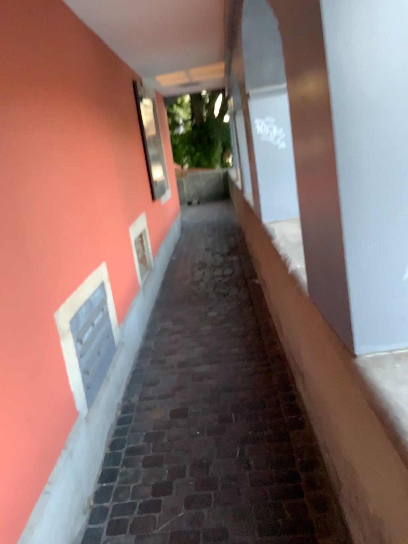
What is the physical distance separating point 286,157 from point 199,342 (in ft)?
4.76

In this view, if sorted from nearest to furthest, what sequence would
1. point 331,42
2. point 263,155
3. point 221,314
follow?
1. point 331,42
2. point 263,155
3. point 221,314

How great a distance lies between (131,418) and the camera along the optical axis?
2.36 m

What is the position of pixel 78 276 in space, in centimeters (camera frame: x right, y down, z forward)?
(-60, 5, 219)

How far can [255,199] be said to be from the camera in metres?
3.42

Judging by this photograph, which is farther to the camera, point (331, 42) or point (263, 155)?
point (263, 155)

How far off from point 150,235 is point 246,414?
2763mm

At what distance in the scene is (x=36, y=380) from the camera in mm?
1566

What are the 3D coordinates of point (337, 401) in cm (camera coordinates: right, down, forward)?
(42, 42, 141)

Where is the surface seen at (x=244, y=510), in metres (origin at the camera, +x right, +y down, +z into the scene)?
(0.15, 0.91, 1.70)

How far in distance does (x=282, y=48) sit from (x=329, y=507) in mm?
1599

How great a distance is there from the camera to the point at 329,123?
112 centimetres

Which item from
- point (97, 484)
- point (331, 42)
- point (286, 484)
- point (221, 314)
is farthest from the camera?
point (221, 314)

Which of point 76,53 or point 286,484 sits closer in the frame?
point 286,484

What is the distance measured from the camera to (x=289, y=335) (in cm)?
272

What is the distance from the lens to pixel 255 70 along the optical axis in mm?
2928

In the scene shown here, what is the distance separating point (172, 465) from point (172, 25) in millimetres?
3012

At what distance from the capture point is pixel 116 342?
276 cm

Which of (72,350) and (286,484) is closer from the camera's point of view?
(286,484)

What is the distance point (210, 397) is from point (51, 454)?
3.44ft

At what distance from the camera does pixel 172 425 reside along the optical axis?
226cm

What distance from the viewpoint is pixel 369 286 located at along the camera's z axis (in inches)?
45.2

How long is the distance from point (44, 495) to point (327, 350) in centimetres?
104
